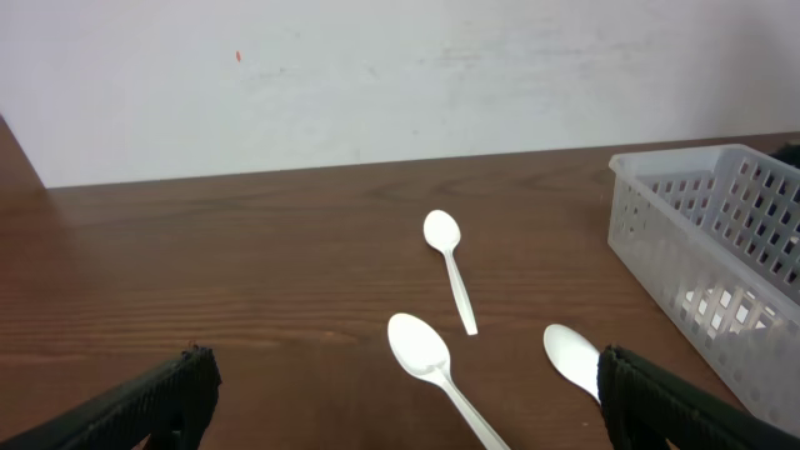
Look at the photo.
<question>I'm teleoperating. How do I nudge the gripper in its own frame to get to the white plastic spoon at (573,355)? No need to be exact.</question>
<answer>Move 5 inches to the right, 5 inches down and 6 inches forward.</answer>
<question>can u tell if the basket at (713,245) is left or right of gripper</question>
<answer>Right, that's it.</answer>
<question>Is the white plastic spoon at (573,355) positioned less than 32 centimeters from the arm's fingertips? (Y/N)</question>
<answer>Y.</answer>
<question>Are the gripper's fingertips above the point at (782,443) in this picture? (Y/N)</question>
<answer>Y.</answer>
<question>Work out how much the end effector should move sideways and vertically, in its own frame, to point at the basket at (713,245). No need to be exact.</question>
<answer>In the tool frame, pointing the fingers straight at the basket at (713,245) calls for a shift of 8 inches to the right and 2 inches down.</answer>
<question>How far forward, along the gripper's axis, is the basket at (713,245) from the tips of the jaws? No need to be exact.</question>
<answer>6 inches.</answer>
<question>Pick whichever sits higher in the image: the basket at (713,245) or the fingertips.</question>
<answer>In the image, the basket at (713,245) appears higher than the fingertips.</answer>
